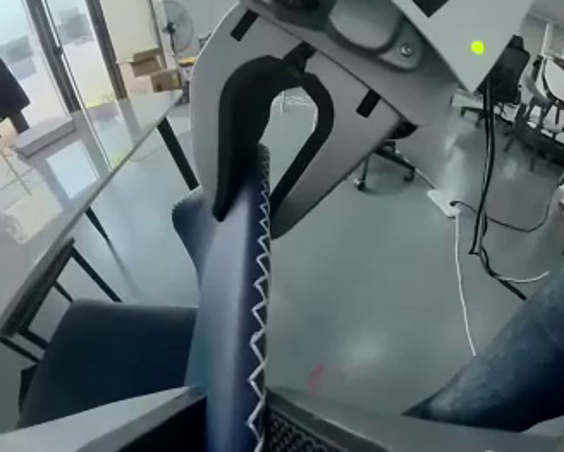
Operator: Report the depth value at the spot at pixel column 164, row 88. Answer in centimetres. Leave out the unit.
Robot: 330.8
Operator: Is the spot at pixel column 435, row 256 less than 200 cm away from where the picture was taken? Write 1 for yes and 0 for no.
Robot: 1
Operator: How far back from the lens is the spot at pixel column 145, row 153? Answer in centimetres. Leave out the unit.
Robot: 218.1
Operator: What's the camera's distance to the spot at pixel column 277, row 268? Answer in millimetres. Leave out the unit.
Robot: 1222
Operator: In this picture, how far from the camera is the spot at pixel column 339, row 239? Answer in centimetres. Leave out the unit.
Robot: 135.6
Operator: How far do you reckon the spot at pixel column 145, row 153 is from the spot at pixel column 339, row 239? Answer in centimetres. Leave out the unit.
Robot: 190.8
